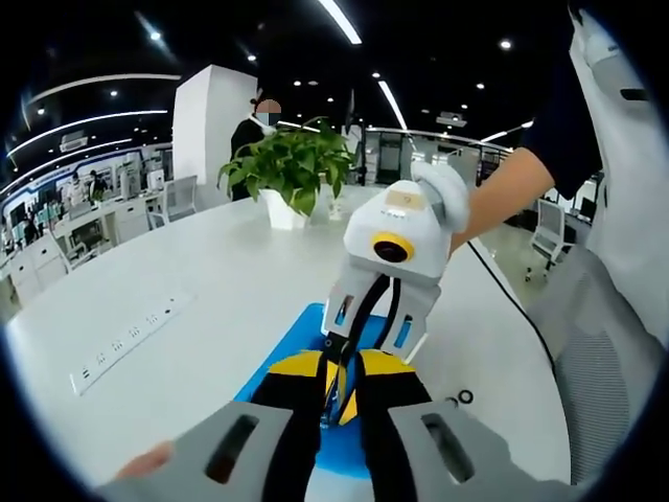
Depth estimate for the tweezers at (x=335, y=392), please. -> I'd estimate 14.4cm.
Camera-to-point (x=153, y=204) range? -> Depth: 188.6cm.
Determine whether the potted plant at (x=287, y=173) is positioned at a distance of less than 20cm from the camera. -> no
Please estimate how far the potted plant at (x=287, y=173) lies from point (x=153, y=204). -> It comes to 249.3cm.
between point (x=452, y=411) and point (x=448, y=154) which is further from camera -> Point (x=448, y=154) is further.
